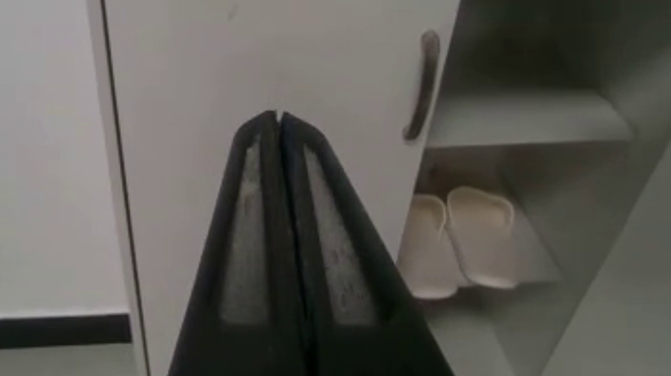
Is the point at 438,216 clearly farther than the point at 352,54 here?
Yes

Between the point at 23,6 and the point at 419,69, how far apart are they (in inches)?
15.86

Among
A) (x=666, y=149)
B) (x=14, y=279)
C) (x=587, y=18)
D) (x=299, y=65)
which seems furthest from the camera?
(x=14, y=279)

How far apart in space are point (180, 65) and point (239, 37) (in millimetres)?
41

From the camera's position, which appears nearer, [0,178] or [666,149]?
[666,149]

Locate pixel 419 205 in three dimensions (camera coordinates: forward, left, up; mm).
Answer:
(731, -91, -19)

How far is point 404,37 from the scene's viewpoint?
1.343ft

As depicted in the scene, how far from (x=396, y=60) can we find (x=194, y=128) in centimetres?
14.1

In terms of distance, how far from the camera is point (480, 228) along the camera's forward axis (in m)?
0.74

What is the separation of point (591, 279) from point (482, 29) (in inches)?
11.13

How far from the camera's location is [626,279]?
62.3 cm

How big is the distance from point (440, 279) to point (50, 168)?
45.8 cm

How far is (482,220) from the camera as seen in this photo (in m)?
0.75

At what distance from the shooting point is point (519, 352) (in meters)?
0.82

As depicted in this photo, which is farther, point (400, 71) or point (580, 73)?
point (580, 73)

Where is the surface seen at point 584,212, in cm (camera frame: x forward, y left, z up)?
(67.9, -24.4, -2.4)

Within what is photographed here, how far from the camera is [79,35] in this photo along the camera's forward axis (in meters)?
0.60

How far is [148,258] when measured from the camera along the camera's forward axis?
1.572ft

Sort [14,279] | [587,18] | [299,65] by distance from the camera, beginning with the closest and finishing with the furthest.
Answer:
1. [299,65]
2. [587,18]
3. [14,279]

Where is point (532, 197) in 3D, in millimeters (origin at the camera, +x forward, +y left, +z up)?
(776, -223, -10)

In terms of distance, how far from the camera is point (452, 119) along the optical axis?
1.954 ft

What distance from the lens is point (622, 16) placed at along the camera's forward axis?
606mm

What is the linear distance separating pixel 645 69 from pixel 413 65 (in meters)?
0.27
